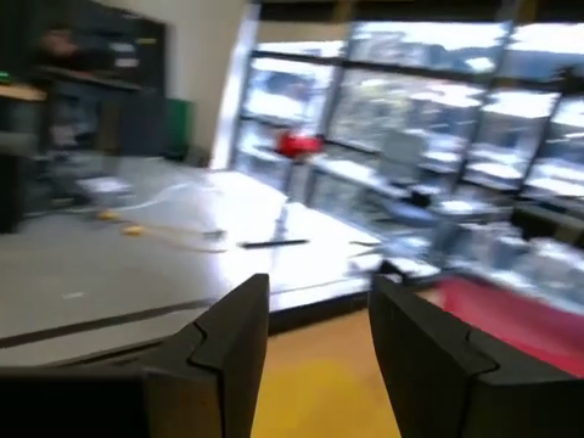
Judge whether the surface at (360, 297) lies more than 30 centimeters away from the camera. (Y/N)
Y

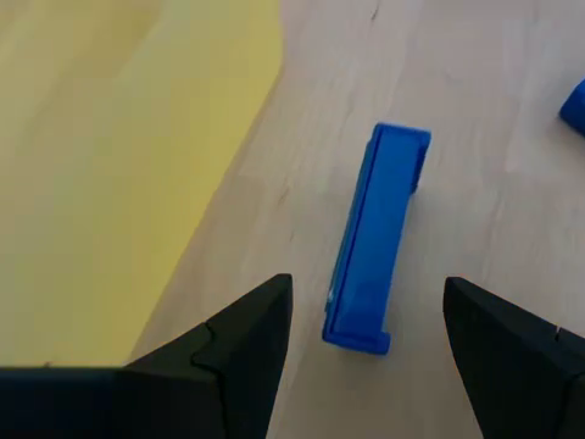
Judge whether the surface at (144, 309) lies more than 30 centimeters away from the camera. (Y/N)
N

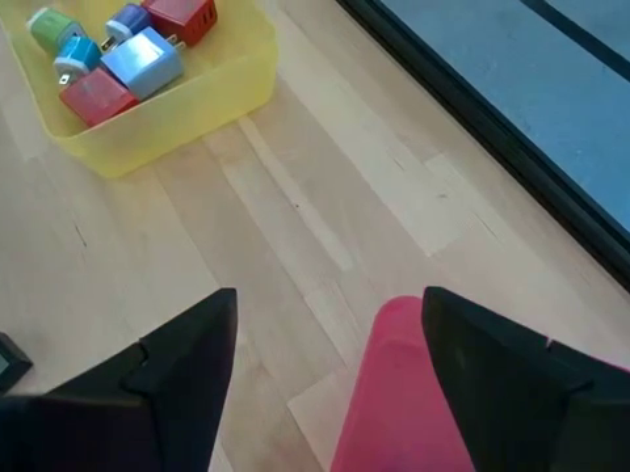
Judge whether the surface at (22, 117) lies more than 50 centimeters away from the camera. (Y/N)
N

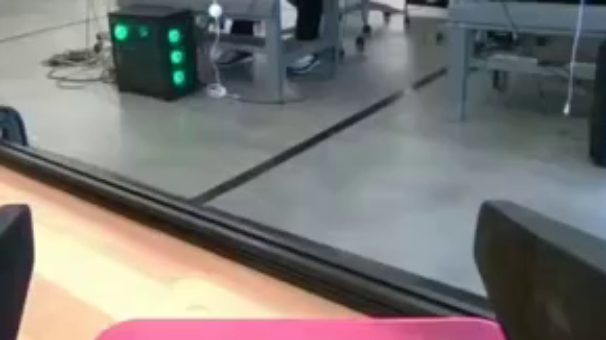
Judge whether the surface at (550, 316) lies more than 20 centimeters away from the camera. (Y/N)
N

